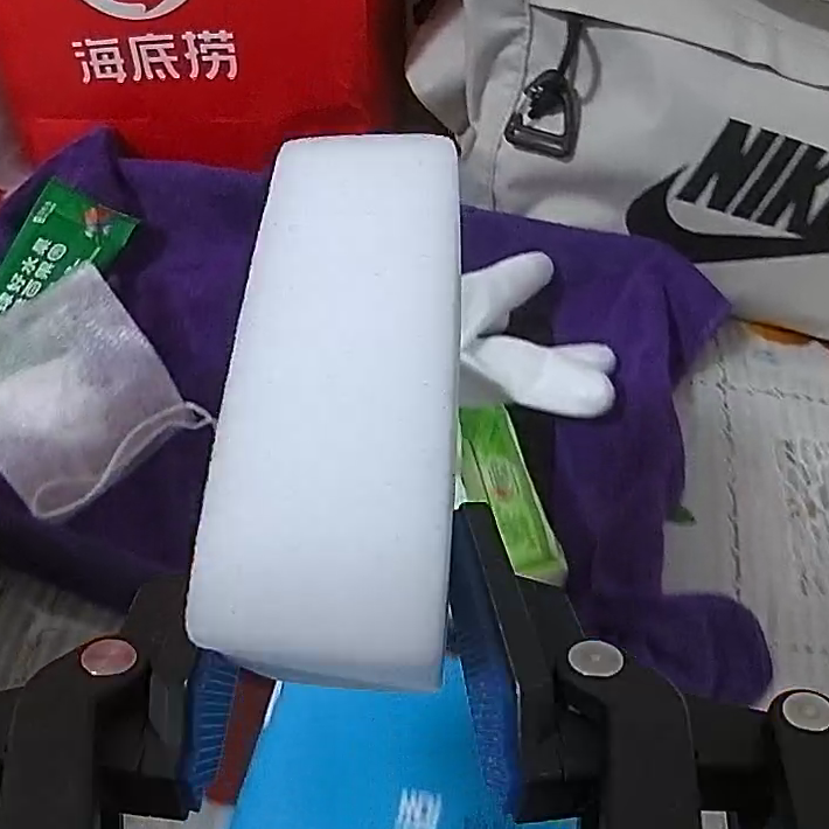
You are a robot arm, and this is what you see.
**Interpolating halfway from the white glove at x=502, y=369 toward the white sponge block at x=327, y=506, is the new point to the left or right of where you started?**
Left

**Is the list [the white glove, the white sponge block at x=327, y=506] already sorted by image x from largest to smallest, with x growing rightward?**
Yes

**Suppose both were swapped for identical balls at the same spots. Which ball would appear tinier, the white glove or the white sponge block at x=327, y=506?**
The white glove

**Suppose a cable pulls the white sponge block at x=327, y=506 and the white glove toward the lens at the same speed. Does the white glove arrive first?**
No

